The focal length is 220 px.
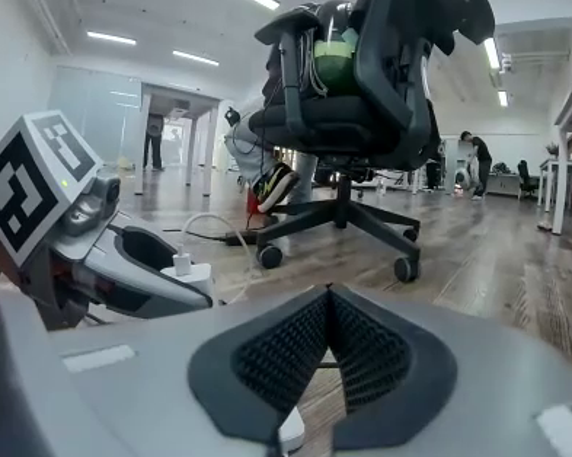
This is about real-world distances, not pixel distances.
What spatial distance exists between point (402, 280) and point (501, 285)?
0.279 metres

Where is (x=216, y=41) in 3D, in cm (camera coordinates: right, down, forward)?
(-209.2, -467.6, 445.4)

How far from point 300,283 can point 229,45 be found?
21.366 ft

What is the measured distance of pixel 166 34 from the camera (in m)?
3.999

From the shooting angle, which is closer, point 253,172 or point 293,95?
point 293,95

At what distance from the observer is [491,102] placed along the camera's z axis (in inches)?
129.03

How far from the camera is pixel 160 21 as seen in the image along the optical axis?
12.316 ft

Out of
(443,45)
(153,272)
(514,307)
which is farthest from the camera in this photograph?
(443,45)

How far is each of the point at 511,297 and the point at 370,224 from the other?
1.373ft

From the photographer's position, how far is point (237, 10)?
3283 mm

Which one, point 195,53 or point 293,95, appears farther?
point 195,53

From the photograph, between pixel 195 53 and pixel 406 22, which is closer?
pixel 406 22

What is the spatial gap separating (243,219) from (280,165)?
1.266ft

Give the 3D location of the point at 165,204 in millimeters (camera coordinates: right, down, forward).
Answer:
(-709, -116, 1254)

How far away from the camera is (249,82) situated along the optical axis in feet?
17.133

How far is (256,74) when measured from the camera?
16.749 ft

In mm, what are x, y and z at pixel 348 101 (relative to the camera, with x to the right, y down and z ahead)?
(138, -292, 434)

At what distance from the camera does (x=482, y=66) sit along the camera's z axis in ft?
8.586

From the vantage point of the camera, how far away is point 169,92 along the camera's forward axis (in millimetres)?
1287

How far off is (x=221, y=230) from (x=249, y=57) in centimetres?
610.0

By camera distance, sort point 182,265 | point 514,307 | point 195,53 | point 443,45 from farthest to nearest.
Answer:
1. point 195,53
2. point 443,45
3. point 514,307
4. point 182,265

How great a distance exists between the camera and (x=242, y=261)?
629mm

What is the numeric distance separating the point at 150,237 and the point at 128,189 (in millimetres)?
1737
